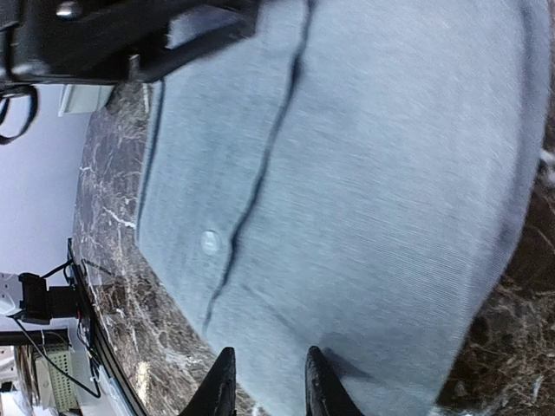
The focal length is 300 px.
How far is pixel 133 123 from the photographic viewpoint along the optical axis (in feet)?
1.050

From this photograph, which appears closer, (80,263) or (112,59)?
(112,59)

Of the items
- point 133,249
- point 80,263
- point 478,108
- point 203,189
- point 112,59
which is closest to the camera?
point 478,108

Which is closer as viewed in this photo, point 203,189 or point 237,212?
point 237,212

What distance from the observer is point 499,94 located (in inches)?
2.73

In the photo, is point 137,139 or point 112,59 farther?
point 137,139

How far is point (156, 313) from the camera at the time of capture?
24.5 cm

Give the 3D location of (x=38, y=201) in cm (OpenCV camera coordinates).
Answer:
(-54.2, -1.7, 55.1)

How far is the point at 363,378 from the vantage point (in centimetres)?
9.6

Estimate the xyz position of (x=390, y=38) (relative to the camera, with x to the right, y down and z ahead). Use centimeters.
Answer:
(4.6, -6.5, 9.4)

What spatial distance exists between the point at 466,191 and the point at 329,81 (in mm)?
68

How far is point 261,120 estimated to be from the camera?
0.441ft

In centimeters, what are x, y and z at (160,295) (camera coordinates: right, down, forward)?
(-9.4, 7.6, 23.9)

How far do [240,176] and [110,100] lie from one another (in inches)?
16.08

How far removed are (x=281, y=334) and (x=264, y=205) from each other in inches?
2.28

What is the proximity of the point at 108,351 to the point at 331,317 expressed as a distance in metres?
0.404

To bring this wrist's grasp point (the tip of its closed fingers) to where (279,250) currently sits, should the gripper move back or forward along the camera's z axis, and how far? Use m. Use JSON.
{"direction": "forward", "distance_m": 0.034}

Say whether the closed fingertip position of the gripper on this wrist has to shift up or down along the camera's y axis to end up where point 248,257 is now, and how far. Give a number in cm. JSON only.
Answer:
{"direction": "up", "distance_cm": 2.9}

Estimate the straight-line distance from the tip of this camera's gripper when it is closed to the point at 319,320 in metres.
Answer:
0.028

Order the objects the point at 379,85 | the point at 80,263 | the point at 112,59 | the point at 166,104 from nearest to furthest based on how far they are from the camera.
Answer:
the point at 379,85 < the point at 112,59 < the point at 166,104 < the point at 80,263

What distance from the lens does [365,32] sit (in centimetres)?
10.0

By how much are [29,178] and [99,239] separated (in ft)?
1.112

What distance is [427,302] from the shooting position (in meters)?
0.085

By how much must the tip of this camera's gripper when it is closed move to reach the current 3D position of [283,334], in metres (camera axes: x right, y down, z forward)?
(0.006, 0.004, 0.030)

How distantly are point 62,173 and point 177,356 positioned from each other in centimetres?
57.4

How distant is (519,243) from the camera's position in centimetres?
7.6

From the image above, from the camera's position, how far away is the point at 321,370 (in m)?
0.075
